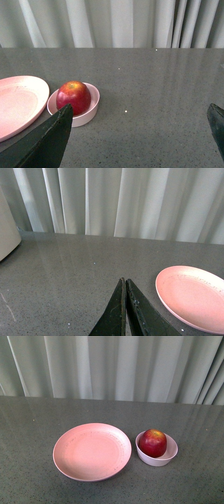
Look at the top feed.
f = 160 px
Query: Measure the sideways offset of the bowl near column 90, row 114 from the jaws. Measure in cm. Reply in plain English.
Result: The lateral move that lines the hand up with the bowl near column 90, row 114 is 9.1 cm to the left.
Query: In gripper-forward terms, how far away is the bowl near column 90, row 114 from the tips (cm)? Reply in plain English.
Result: In the gripper's forward direction, the gap from the tips to the bowl near column 90, row 114 measures 19.7 cm.
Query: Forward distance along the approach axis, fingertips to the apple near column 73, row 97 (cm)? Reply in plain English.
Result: The along-axis distance from the fingertips to the apple near column 73, row 97 works out to 20.1 cm.
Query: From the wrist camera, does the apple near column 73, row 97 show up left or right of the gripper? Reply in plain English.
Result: To center on the apple near column 73, row 97, the arm must translate left.
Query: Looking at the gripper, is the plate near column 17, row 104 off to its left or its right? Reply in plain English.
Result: The plate near column 17, row 104 lies to the gripper's left.
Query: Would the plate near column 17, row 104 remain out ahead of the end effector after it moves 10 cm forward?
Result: Yes.
